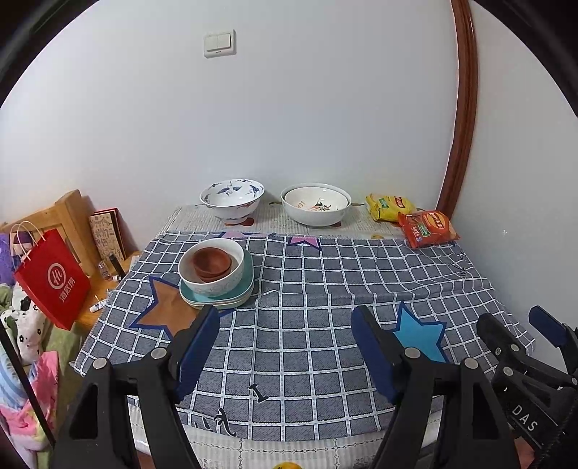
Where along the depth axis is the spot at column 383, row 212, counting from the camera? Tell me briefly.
Somewhere near 59.7 centimeters.

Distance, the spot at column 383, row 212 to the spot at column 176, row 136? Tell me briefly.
About 66.9 centimeters, straight-line.

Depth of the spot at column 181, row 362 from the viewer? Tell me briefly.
The spot at column 181, row 362 sits about 7.0 centimeters away.

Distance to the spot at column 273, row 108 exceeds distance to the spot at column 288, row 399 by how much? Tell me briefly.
I'd say 28.3 centimeters.

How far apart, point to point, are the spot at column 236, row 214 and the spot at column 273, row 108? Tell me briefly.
Straight line: 32.7 centimeters.

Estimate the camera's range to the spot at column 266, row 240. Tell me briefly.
51.1 centimeters from the camera.

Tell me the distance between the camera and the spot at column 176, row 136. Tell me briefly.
56.1 centimeters, roughly.

